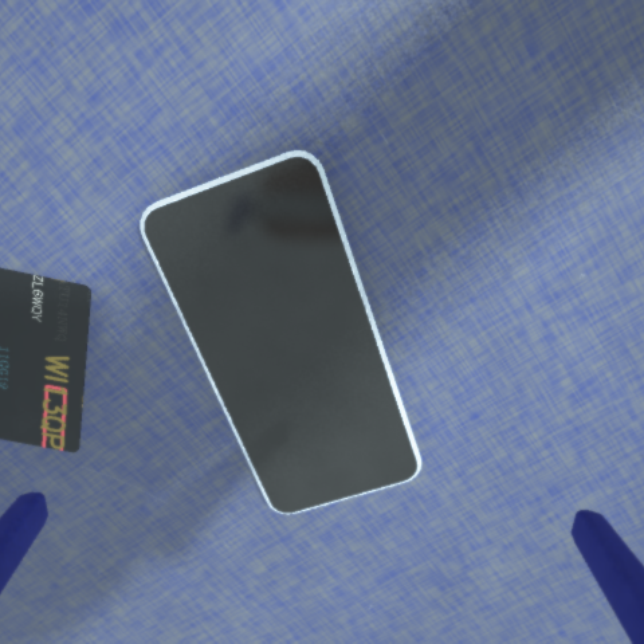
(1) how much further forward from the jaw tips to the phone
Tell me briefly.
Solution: Close to 131 millimeters.
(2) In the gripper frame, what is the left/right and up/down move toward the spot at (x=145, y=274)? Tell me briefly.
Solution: About 71 millimeters left and 4 millimeters up.
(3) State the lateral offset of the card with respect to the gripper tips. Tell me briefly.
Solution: For the card: 130 millimeters left.
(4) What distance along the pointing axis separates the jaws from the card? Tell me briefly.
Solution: Something like 137 millimeters.
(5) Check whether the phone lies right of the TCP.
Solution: no
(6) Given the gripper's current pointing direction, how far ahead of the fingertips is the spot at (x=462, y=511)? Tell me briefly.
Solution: 138 millimeters ahead.
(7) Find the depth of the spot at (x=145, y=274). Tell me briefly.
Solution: The spot at (x=145, y=274) sits about 231 millimeters away.
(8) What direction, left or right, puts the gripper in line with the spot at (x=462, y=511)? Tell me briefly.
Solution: right
